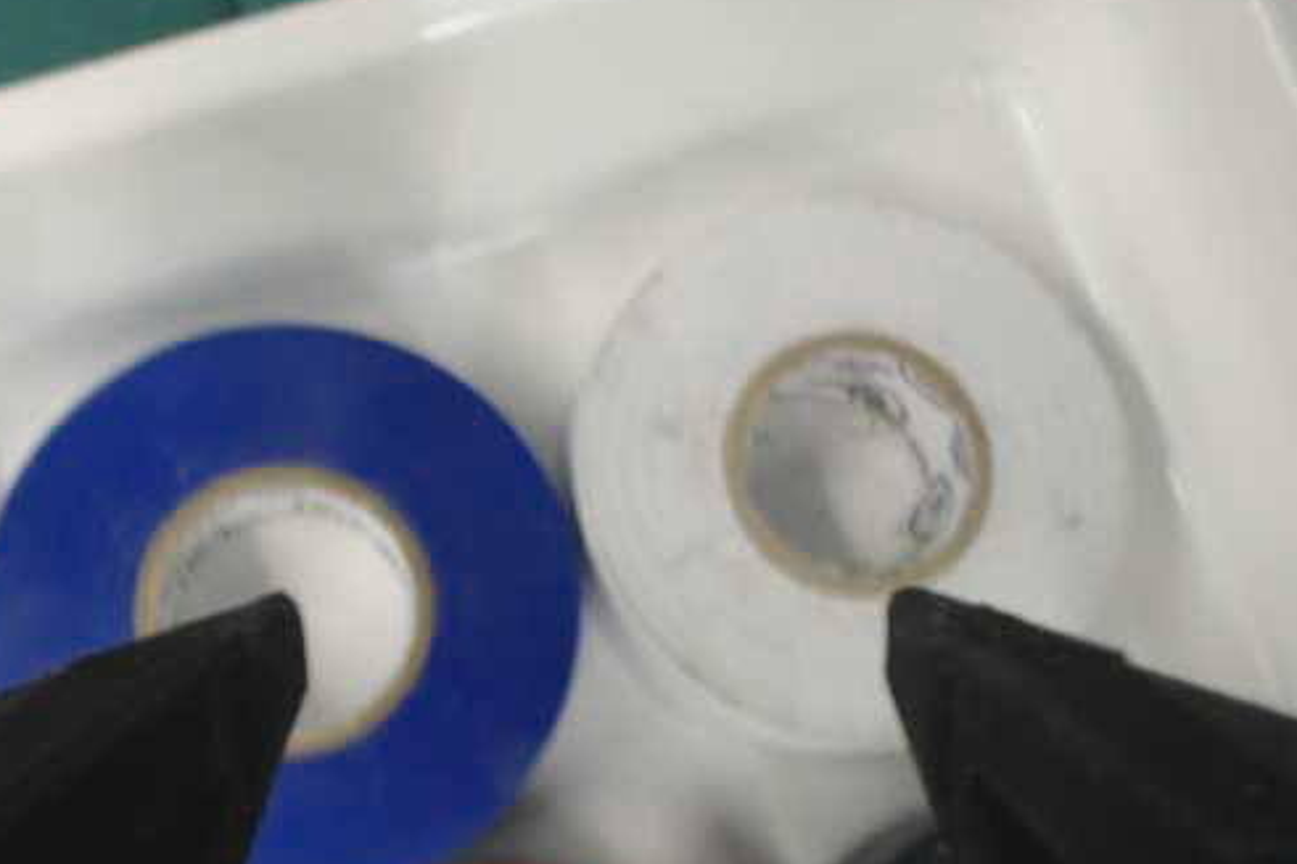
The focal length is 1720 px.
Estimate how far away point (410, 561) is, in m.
0.22
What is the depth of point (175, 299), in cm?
23.2
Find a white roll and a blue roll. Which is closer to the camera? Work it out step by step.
White roll: pixel (843, 408), depth ≈ 24.6 cm
Blue roll: pixel (368, 809), depth ≈ 21.4 cm
Comparison: 21.4 < 24.6
Closer: blue roll
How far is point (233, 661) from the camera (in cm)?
13.4
